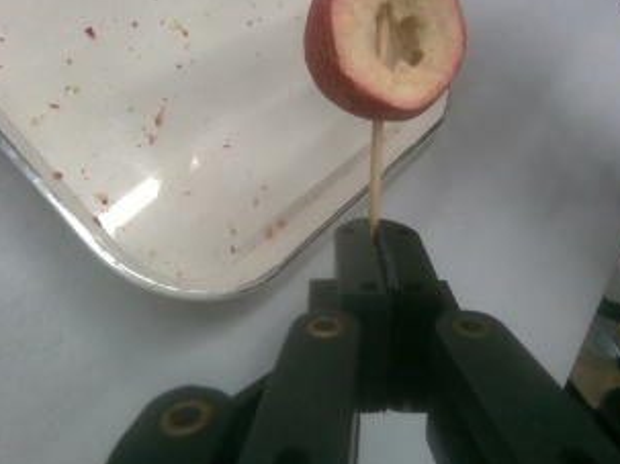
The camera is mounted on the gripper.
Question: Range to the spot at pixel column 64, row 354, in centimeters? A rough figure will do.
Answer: The estimated depth of the spot at pixel column 64, row 354 from the camera is 10 cm.

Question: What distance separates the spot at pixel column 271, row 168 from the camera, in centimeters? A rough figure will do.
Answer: Along the camera's viewing axis, the spot at pixel column 271, row 168 is 14 cm out.

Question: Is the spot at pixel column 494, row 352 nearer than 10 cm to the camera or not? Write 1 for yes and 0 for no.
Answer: 1

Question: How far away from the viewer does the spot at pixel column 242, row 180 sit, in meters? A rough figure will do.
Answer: The spot at pixel column 242, row 180 appears at a camera distance of 0.14 m.

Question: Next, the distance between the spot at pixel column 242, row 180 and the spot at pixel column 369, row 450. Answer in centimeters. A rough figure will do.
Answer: The segment joining the spot at pixel column 242, row 180 and the spot at pixel column 369, row 450 has a length of 9 cm.

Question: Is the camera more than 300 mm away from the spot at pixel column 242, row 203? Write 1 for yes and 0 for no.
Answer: 0

